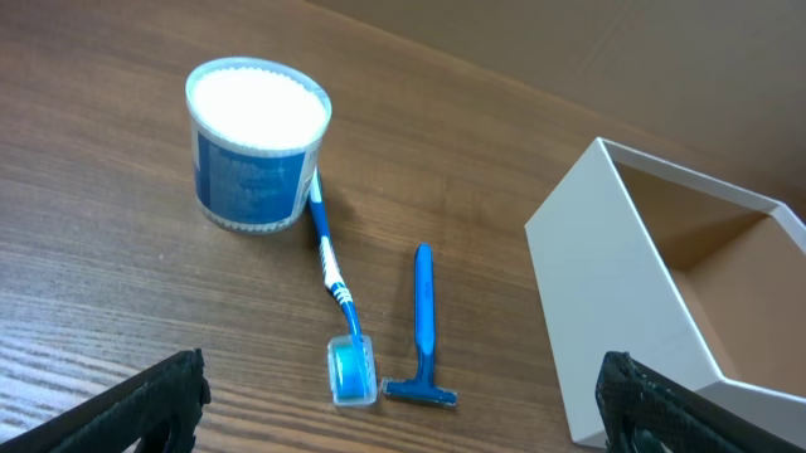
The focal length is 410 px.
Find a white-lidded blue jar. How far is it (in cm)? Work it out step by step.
Pixel: (258, 106)
Opposite edges: (254, 58), (271, 232)
Apparent size = √((271 − 254)² + (232 − 58)²) = 175 px
Actual size ≈ 10.9 cm
Distance from the camera = focal length × actual size ÷ apparent size = 410 × 10.9 ÷ 175 = 25.5 cm
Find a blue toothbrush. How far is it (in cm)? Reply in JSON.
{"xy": [350, 359], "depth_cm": 22.6}
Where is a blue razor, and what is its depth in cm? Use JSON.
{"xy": [418, 390], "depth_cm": 22.9}
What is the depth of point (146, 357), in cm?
20.1
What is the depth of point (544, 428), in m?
0.246
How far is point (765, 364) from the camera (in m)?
0.317
